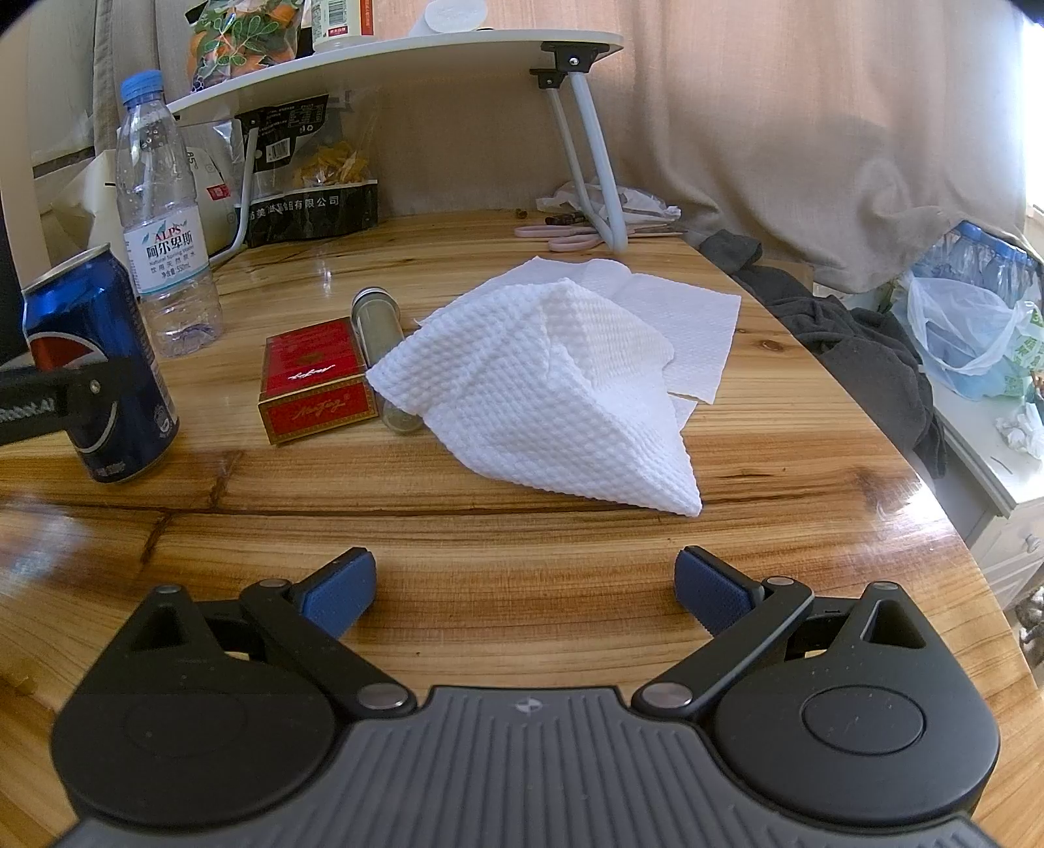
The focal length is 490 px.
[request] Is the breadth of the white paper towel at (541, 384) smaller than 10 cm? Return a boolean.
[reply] True
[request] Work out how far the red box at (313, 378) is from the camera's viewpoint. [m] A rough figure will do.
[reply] 0.20 m.
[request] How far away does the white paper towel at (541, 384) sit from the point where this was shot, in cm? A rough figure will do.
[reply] 15 cm.
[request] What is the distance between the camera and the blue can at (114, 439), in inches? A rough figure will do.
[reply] 6 in.
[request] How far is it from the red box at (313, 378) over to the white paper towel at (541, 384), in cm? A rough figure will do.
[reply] 12 cm.
